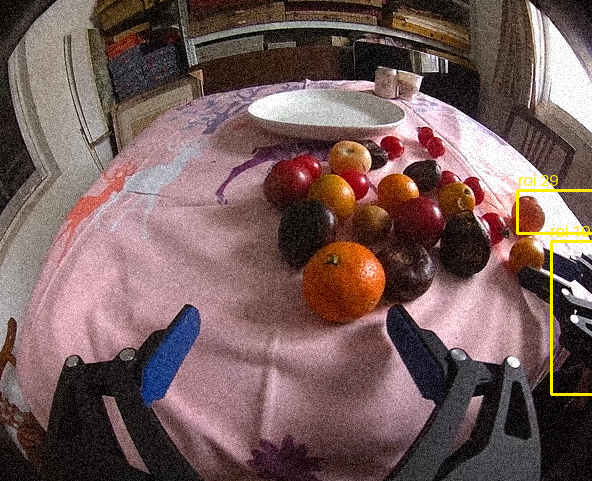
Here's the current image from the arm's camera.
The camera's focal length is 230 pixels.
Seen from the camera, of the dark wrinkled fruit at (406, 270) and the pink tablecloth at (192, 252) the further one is the pink tablecloth.
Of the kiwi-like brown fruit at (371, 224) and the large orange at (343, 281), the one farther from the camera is the kiwi-like brown fruit.
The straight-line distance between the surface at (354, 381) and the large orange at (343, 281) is 2.0 inches.
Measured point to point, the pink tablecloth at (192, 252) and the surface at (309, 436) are 5.9 inches apart.
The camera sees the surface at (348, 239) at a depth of 6.6 inches.
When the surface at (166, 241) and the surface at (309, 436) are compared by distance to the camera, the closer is the surface at (309, 436).
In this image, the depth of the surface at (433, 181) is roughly 7.3 inches.
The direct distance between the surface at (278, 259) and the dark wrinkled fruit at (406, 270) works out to 3.4 inches.
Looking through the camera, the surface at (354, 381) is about 3.6 inches away.
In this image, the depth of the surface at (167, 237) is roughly 7.2 inches.
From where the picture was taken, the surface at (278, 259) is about 6.3 inches away.
